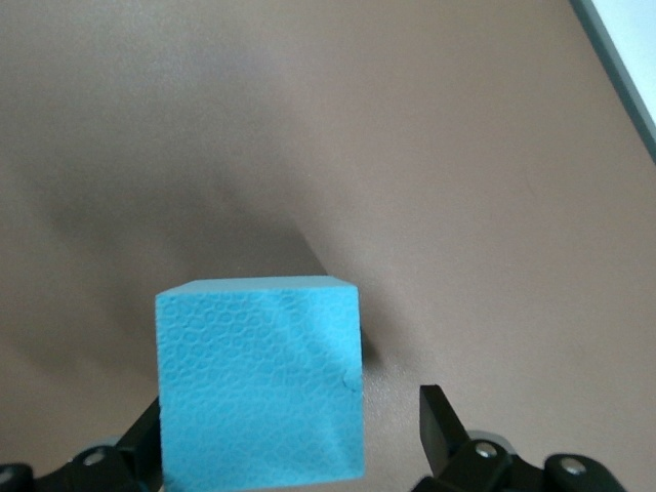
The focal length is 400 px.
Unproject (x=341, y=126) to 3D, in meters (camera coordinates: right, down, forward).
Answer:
(0.005, -0.056, 0.182)

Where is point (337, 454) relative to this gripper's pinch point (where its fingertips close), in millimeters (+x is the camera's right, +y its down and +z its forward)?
(13, 2, -47)

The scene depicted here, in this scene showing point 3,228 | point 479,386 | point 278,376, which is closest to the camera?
point 278,376

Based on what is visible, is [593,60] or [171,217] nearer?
[171,217]

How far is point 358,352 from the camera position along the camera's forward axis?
11.9 centimetres

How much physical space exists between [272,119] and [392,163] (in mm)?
58

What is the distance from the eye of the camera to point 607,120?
0.201 meters

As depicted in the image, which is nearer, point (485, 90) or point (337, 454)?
point (337, 454)

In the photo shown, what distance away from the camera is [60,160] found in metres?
0.166

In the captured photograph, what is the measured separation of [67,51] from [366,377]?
0.193 m

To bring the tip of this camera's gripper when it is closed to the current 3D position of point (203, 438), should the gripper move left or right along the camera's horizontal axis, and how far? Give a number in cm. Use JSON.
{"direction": "left", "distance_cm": 2.5}

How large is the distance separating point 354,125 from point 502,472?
0.145m

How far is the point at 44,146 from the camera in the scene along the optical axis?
0.165 metres

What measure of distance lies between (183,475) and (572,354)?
18.5 cm

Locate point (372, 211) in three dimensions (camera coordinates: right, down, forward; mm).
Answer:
(19, -17, 184)

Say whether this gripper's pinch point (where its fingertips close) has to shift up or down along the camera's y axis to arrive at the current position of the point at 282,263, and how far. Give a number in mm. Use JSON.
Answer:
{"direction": "up", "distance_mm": 52}

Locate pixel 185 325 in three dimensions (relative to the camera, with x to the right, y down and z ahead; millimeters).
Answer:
(-41, 22, 112)

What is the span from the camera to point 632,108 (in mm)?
201

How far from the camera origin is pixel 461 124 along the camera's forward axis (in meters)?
0.190

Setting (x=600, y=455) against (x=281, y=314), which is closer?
(x=281, y=314)

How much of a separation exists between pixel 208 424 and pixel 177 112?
129 mm

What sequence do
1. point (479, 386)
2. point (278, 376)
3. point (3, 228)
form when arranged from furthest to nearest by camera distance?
point (479, 386) > point (3, 228) > point (278, 376)

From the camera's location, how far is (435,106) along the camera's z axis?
18.8 cm

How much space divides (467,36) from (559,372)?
0.172 metres

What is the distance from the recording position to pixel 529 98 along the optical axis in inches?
7.67

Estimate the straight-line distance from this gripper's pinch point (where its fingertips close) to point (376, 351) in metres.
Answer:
0.040

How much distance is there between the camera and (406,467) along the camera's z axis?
18.6cm
